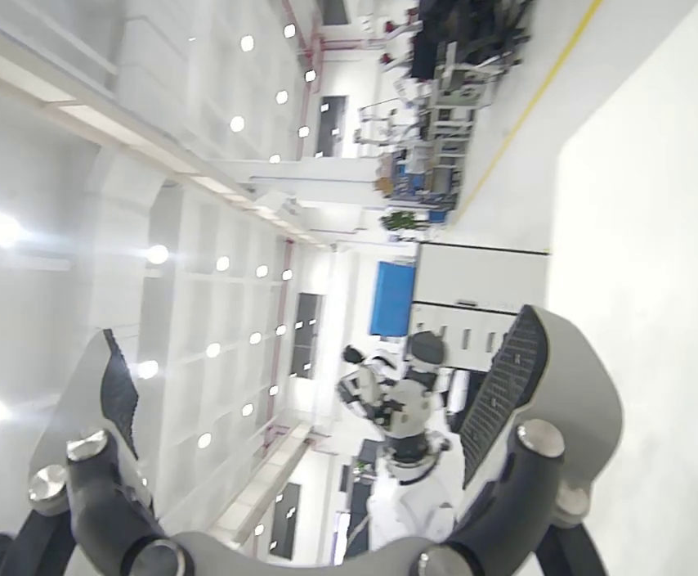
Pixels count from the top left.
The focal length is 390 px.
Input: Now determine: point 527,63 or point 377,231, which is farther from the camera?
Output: point 377,231
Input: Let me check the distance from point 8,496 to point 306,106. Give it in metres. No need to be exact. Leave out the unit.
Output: 7.1
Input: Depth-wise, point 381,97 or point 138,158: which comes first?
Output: point 138,158
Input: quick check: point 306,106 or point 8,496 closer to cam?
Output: point 8,496
